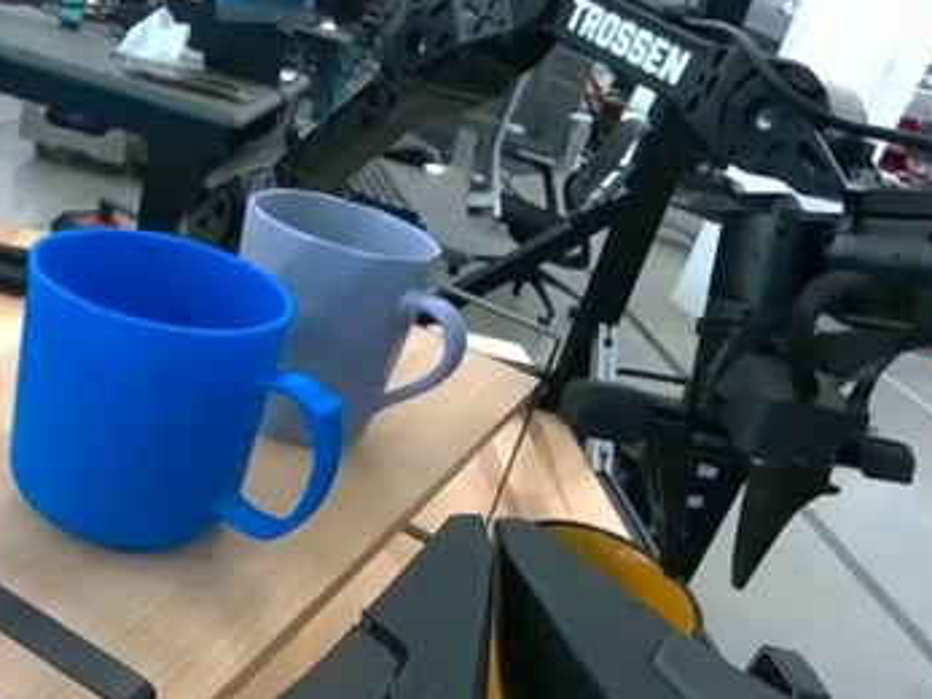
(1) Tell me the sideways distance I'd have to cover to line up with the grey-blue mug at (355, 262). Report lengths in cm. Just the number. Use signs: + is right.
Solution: -3.5
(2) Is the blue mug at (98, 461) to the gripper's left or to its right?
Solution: left
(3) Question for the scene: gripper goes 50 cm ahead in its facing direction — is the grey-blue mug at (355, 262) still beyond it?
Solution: No
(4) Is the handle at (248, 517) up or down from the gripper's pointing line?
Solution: down
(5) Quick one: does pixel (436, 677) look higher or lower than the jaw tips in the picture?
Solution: Lower
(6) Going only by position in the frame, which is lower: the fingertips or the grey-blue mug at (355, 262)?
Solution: The fingertips
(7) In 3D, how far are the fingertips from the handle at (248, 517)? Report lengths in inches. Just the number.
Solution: 8.3
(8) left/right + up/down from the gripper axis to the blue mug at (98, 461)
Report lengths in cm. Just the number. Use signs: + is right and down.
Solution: -11.3, 5.9
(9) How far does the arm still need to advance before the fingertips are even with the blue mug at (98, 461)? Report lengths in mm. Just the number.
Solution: 162
